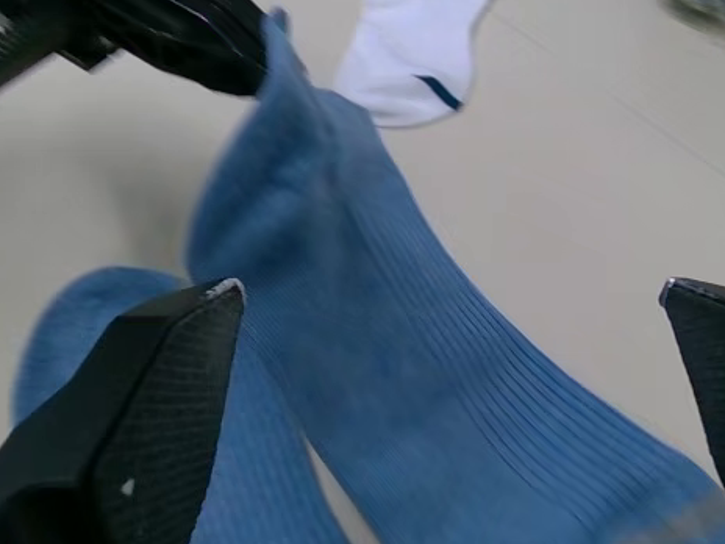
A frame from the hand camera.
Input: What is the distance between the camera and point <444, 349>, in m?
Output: Its depth is about 0.215 meters.
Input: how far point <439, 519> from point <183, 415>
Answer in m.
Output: The distance is about 0.122 meters.
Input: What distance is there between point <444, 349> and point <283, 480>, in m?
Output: ~0.069 meters
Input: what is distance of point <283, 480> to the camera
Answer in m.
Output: Its depth is about 0.185 meters.
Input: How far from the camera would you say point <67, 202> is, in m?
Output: It's about 0.292 meters away.
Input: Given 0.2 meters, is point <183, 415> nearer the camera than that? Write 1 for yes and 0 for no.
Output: 1
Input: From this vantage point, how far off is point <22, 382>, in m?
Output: 0.213 meters from the camera.
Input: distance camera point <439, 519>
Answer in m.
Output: That's 0.179 meters.
